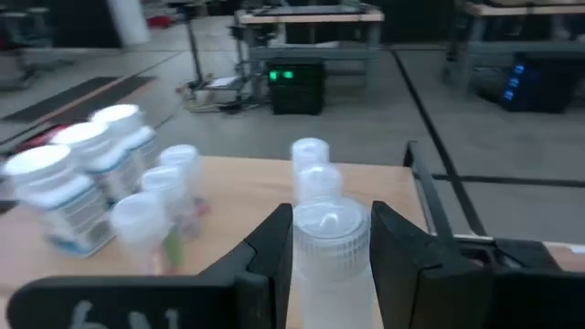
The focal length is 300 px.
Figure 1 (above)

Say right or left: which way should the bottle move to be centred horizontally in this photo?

right

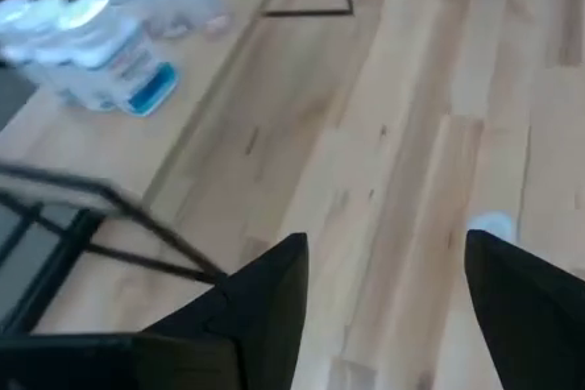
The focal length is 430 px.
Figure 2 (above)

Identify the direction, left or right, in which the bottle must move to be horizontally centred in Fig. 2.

right

